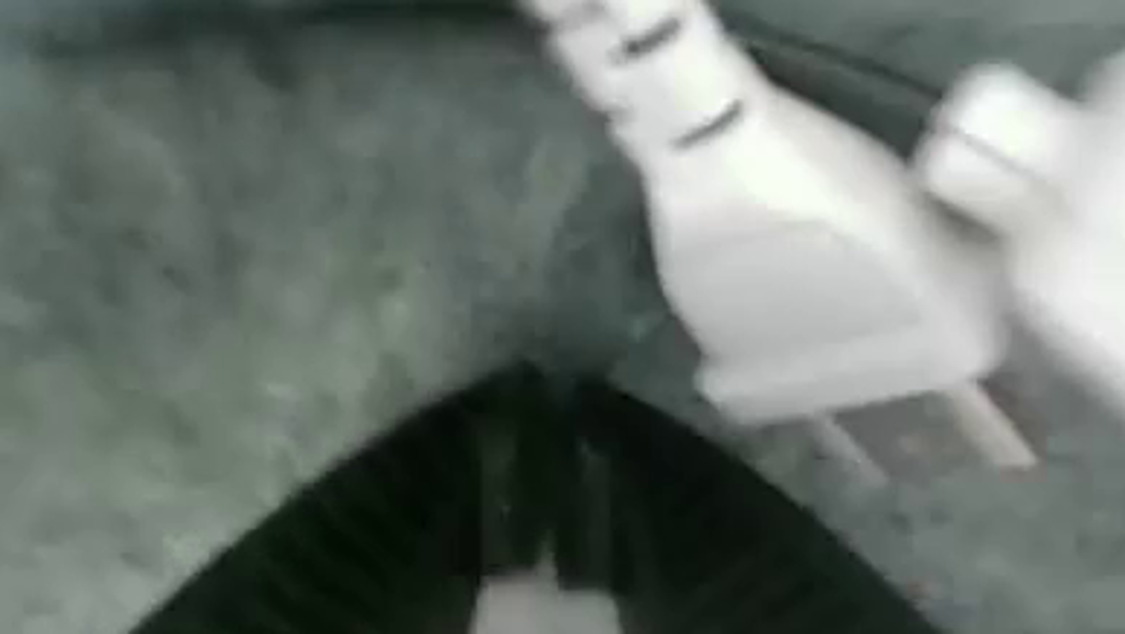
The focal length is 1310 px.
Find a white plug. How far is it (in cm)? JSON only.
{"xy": [754, 173], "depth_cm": 8.4}
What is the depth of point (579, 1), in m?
0.08
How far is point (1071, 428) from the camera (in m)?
0.11
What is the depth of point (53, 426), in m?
0.12
